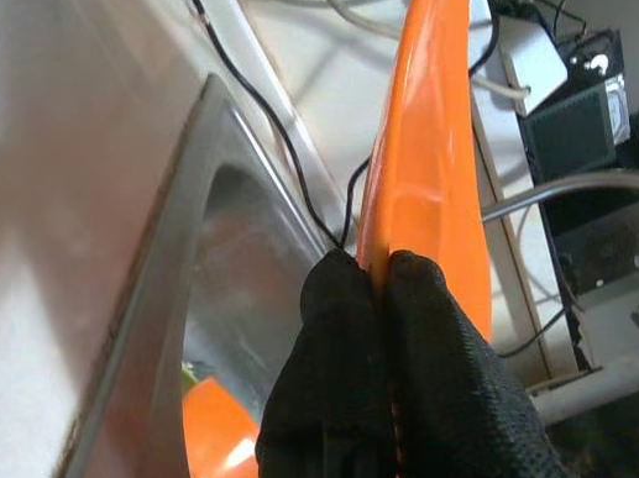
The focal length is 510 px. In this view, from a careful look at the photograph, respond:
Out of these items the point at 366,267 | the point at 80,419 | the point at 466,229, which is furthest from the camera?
the point at 466,229

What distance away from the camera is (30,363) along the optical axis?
4.95 inches

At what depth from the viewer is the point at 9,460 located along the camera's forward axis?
0.359 feet

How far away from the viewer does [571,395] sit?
643 mm

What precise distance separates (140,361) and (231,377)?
1.379 feet

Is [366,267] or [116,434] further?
[116,434]

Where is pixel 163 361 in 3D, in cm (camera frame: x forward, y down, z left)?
(17.6, 4.3, 5.5)

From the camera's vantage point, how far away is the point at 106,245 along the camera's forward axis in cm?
17.7

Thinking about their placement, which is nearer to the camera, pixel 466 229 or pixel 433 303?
pixel 433 303

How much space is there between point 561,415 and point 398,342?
670mm

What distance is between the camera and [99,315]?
0.16 meters

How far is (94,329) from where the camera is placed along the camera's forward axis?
0.15 meters

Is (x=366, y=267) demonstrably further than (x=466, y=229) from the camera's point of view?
No

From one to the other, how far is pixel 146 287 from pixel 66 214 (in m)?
0.04

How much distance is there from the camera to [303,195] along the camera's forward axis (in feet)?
1.79

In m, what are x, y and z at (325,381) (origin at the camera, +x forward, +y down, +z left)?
(0.063, 0.018, -0.001)

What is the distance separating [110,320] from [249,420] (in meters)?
0.36

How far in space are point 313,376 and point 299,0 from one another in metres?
0.46

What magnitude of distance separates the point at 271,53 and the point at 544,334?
1.682 feet

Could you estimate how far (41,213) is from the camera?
154 mm

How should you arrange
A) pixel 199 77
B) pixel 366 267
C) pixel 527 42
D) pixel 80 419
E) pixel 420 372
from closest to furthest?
1. pixel 420 372
2. pixel 366 267
3. pixel 80 419
4. pixel 199 77
5. pixel 527 42

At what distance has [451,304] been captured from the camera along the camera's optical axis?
0.252 ft

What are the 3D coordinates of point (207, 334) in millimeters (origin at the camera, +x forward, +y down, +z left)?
(524, 101, 118)
